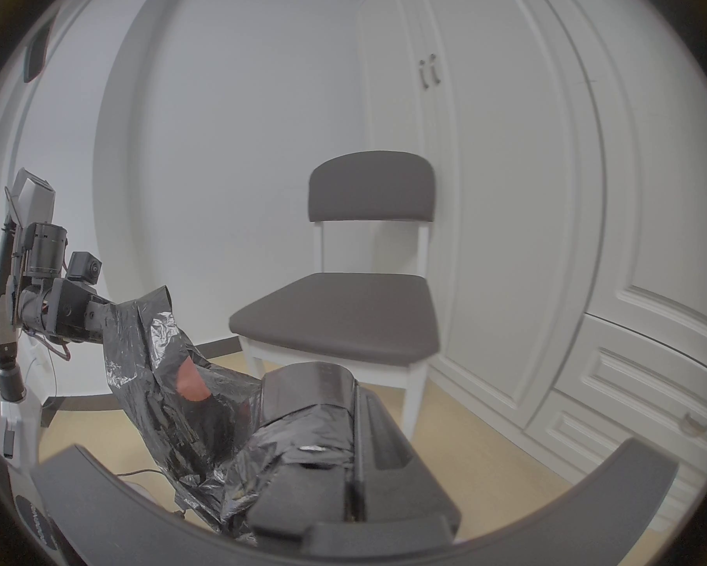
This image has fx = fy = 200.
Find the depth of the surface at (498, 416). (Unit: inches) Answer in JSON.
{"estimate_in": 18.0}
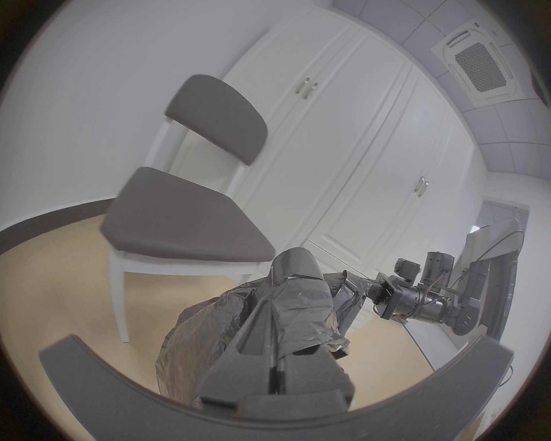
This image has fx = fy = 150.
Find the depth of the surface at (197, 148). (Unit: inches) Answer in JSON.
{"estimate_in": 25.0}
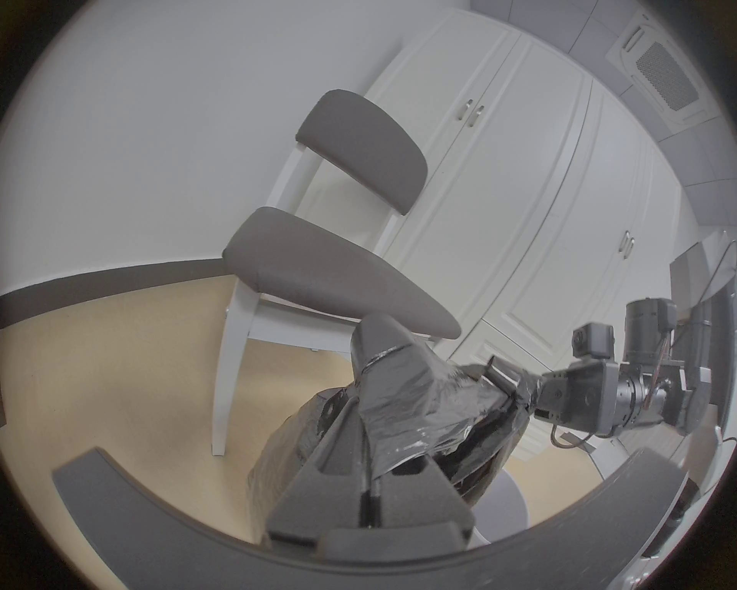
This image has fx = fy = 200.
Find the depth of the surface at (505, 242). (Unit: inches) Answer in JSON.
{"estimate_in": 22.3}
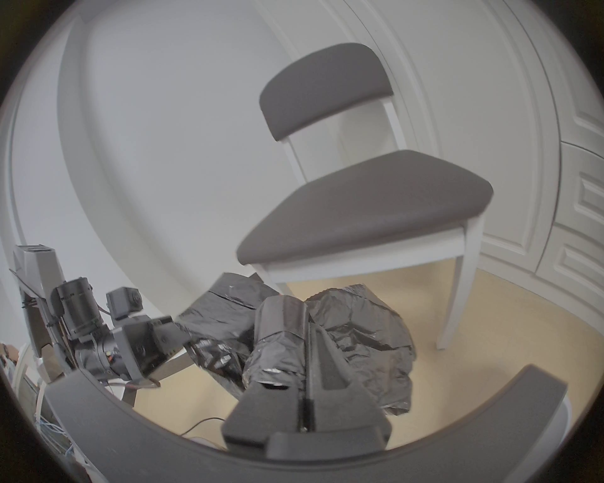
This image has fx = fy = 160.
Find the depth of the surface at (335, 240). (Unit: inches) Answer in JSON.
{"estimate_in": 7.5}
